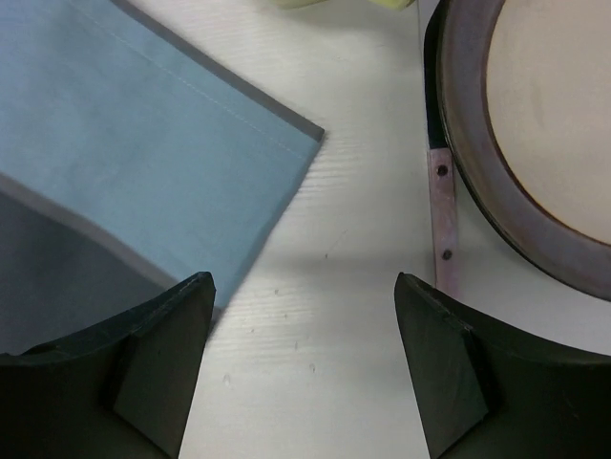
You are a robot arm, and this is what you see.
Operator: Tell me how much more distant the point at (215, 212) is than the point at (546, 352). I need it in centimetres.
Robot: 14.8 cm
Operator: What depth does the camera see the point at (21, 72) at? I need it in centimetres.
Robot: 21.7 cm
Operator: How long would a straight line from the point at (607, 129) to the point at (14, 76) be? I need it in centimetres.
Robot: 33.2 cm
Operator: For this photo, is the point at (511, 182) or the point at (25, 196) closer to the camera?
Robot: the point at (511, 182)
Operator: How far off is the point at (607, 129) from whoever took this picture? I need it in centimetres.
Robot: 19.6 cm
